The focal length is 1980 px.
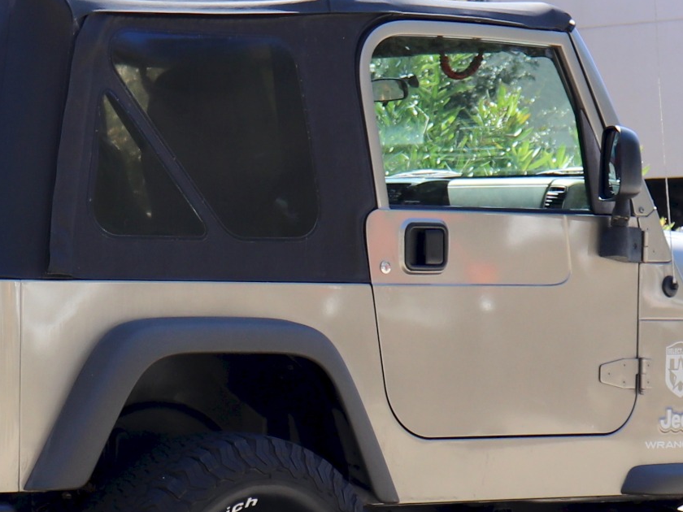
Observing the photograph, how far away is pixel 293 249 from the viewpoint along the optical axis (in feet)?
18.4

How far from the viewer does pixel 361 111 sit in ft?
19.1

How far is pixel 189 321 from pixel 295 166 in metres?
0.65

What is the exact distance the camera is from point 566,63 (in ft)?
21.0

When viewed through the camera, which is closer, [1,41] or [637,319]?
[1,41]

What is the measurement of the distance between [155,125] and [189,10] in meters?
0.35

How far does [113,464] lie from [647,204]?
1.99 meters

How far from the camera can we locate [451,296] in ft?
19.3

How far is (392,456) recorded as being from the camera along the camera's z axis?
18.8 ft

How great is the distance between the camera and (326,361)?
5.50 metres

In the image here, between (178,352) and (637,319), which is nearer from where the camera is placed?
(178,352)

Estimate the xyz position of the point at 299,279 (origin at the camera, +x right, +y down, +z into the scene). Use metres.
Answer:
(-0.12, 0.07, 5.57)

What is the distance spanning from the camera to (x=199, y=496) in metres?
5.18

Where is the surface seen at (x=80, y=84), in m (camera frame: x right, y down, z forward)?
(-0.70, -0.46, 5.29)

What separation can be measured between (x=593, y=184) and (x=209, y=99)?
4.57 feet

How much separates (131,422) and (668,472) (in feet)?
5.85

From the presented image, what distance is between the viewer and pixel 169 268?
17.6 ft

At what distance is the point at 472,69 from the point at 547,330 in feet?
2.82

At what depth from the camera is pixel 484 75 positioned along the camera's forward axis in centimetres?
626

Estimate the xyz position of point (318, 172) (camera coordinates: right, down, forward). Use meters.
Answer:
(-0.07, -0.24, 5.70)

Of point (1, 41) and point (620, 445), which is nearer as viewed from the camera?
point (1, 41)
